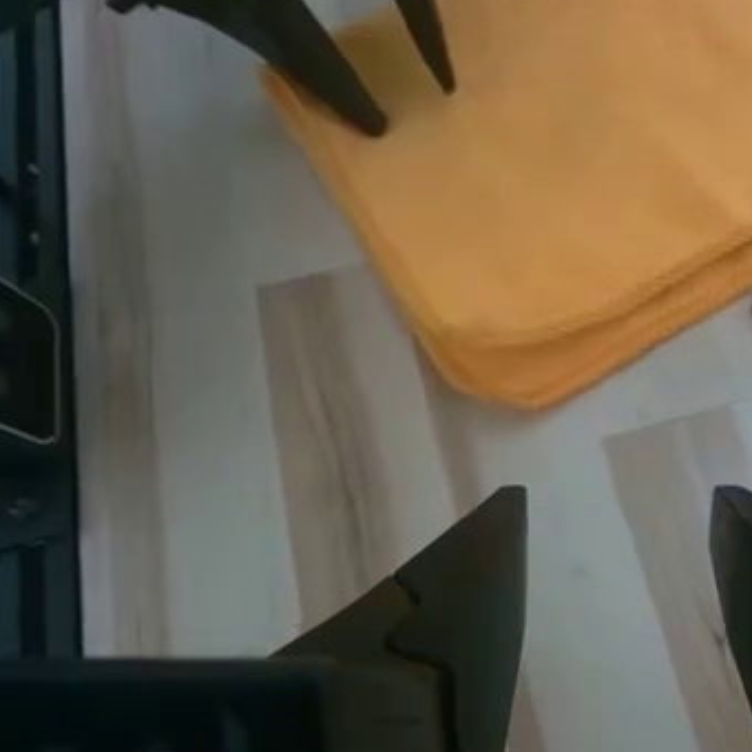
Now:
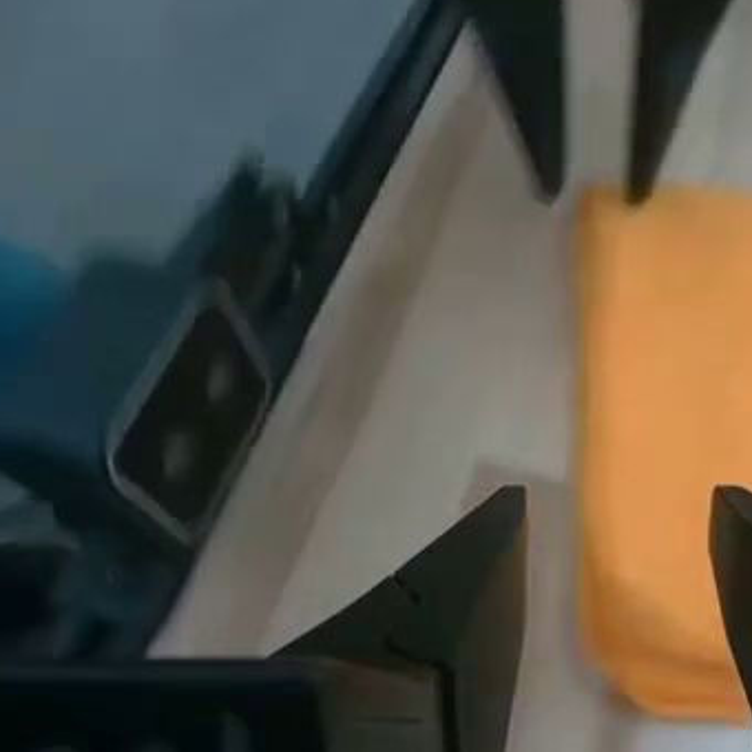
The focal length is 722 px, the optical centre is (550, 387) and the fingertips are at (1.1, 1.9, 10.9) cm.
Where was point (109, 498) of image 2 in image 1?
out of view
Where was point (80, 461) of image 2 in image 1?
out of view
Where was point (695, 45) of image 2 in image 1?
out of view
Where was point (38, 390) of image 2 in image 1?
out of view
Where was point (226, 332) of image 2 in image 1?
out of view
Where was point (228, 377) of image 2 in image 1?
[5, 318]
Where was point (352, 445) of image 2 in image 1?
[157, 333]
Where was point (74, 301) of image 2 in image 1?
out of view
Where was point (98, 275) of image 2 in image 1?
out of view
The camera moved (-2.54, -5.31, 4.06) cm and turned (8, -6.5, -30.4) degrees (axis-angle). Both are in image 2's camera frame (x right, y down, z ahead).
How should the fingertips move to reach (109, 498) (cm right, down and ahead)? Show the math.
In image 1: out of view, so can't triangulate
Depth by eye: about 13.2 cm
Right of the camera: about -8.2 cm
Down from the camera: about 2.1 cm
From the fingertips = (right, down, depth) - fingertips = (-8.2, 2.1, 13.2) - (1.1, 1.9, 10.9) = (-9.3, 0.2, 2.3) cm
Between the fingers? no
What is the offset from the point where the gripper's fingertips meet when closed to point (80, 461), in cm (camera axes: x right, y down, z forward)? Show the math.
In image 1: out of view, so can't triangulate
Depth by eye: about 12.4 cm
Right of the camera = (x - centre x) * depth / focal length = (80 - 550) * 12.4 / 722 = -8.1 cm
Down from the camera = (y - centre y) * depth / focal length = (461 - 387) * 12.4 / 722 = 1.3 cm
From the fingertips = (right, down, depth) - fingertips = (-8.1, 1.3, 12.4) - (1.1, 1.9, 10.9) = (-9.2, -0.6, 1.5) cm
Between the fingers? no
